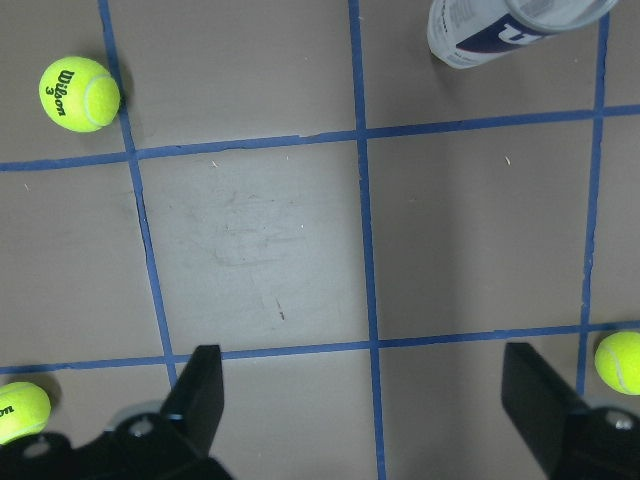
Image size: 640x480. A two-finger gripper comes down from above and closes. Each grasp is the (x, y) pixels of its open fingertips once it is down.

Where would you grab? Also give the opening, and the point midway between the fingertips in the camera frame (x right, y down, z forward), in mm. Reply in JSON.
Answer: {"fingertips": [[80, 45], [86, 142]], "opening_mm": 85, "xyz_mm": [-225, -132, 430]}

